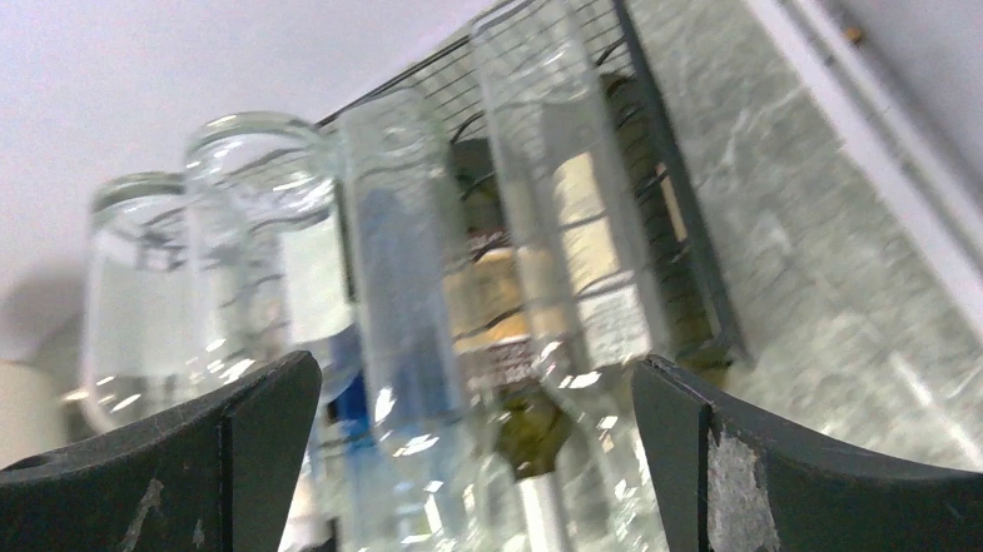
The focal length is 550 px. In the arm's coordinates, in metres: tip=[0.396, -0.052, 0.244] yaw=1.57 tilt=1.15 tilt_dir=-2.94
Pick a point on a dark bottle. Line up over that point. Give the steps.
Dark bottle: pixel (535, 438)
Where the gripper would land: (643, 402)
Offset right in the picture ≈ -0.055 m
Offset up in the picture ≈ -0.023 m
Picture right, in the arm's axes = (cos(yaw), sin(yaw)) = (cos(1.57), sin(1.57)) = (0.001, 1.000)
Picture up, in the arm's axes = (-sin(yaw), cos(yaw)) = (-1.000, 0.001)
Move = offset right × picture right + offset up × picture up = -0.055 × (0.001, 1.000) + (-0.023) × (-1.000, 0.001) = (0.023, -0.055) m
New position = tip + move = (0.396, -0.052) + (0.023, -0.055) = (0.419, -0.107) m
Distance to move = √(0.023² + (-0.055)²) = 0.060 m
Already lined up (within 0.02 m)? 0.060 ≥ 0.02, so no
